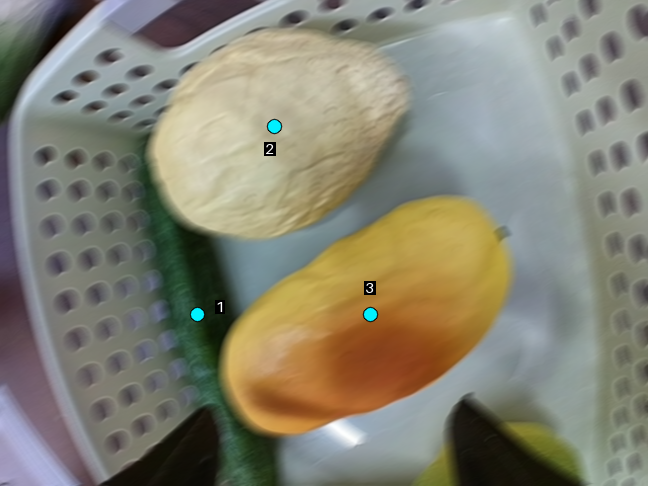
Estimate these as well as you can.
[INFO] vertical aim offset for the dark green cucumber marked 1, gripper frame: 0.5 centimetres up
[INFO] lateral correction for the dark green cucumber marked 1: left
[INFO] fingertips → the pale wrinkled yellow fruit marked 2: 8.4 centimetres
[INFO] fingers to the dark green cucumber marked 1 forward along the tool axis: 4.8 centimetres
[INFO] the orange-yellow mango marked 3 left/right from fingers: 0.9 centimetres to the right
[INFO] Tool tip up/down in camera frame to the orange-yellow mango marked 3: up
